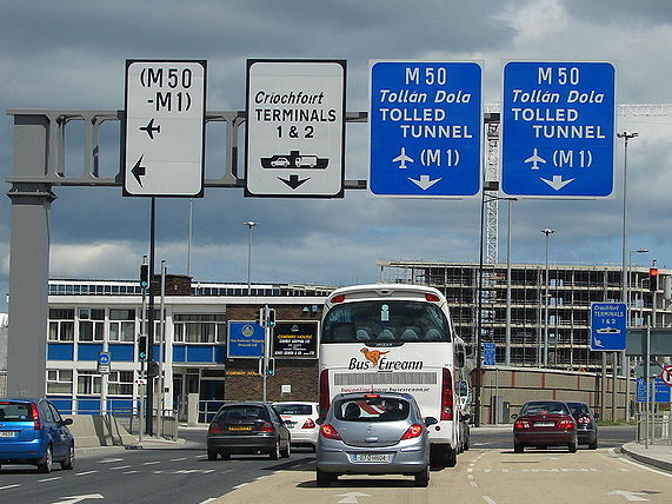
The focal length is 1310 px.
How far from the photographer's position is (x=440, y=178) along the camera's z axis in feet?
90.1

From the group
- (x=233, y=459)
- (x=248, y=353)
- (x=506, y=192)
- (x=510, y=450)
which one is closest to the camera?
(x=506, y=192)

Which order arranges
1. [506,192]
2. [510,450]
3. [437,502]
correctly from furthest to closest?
[510,450] → [506,192] → [437,502]

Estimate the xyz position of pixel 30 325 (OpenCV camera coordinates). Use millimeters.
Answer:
(-7313, 1757, 31502)

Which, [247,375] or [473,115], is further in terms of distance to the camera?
[247,375]

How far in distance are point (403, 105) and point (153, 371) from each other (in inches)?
946

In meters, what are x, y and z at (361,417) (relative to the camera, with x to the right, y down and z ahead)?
(0.44, 2.77, 21.98)

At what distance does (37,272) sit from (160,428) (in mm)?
24058

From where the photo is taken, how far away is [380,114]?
91.7 feet

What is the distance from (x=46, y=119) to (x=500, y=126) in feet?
34.1

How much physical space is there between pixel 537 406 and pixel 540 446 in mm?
1480

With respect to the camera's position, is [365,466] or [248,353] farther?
[248,353]

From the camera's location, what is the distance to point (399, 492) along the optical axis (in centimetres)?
2082

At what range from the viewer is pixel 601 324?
60537 millimetres

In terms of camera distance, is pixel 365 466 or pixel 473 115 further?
pixel 473 115

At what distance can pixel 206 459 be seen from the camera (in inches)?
1460

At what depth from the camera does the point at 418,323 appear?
28.2 metres

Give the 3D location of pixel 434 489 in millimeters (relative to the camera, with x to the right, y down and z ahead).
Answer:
(1654, 3966, 21918)

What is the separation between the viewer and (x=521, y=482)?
24351mm

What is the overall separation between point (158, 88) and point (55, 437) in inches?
311

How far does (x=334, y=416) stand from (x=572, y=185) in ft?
26.9

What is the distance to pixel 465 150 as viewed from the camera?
27557 millimetres

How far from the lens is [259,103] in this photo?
28564mm
